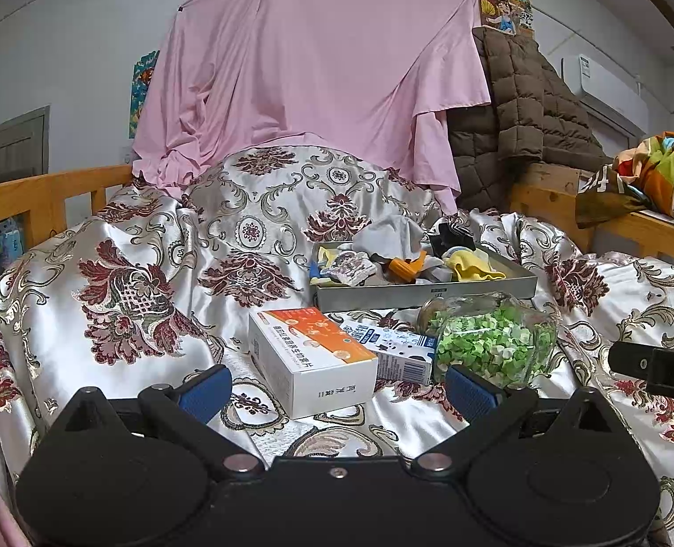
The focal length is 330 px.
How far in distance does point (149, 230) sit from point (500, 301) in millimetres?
483

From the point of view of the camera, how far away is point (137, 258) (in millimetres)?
355

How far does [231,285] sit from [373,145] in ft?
2.976

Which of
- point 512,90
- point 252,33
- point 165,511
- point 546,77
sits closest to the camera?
point 165,511

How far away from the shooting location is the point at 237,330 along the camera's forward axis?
14.14 inches

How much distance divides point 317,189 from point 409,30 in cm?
92.1

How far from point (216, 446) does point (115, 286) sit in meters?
0.276

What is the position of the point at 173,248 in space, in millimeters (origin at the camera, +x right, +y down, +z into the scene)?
(-228, -36, 422)

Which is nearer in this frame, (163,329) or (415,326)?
(163,329)

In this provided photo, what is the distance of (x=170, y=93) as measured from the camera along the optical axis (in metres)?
0.995

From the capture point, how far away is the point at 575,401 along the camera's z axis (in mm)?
75

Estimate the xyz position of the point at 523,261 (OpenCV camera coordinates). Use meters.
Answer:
(0.359, -0.026, 0.569)

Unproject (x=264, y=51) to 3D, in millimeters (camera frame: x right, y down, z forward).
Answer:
(-274, -841, 1023)

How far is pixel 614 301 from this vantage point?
0.368m

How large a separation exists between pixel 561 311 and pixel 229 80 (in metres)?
1.226

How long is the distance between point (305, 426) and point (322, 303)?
0.765 ft

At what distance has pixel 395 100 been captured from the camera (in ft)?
3.704

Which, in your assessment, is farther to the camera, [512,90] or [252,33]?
[252,33]

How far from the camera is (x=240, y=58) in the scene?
3.337 feet

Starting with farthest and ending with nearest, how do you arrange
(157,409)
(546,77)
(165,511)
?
(546,77) > (157,409) > (165,511)

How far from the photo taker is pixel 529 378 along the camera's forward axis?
28.2 cm

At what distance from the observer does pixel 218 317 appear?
378 millimetres

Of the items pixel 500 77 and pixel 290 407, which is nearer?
pixel 290 407
